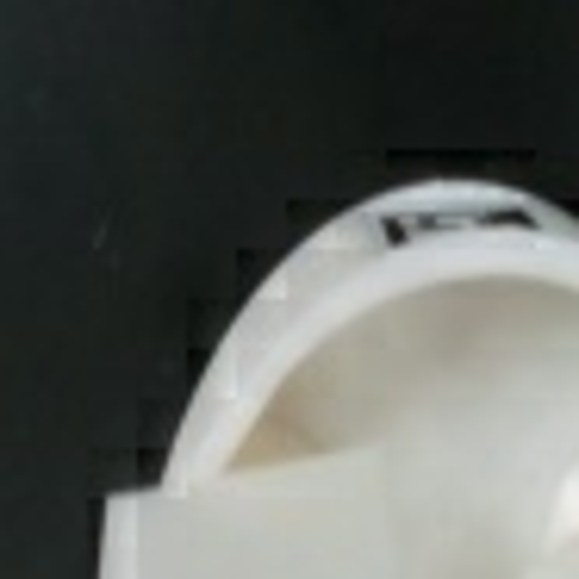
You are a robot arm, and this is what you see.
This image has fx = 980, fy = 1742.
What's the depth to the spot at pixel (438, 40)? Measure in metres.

0.149m

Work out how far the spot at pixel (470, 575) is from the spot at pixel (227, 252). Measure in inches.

1.8in

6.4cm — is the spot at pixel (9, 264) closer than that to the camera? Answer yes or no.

No

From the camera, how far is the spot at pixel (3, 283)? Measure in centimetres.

15.2cm

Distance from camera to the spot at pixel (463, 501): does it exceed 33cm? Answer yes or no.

No

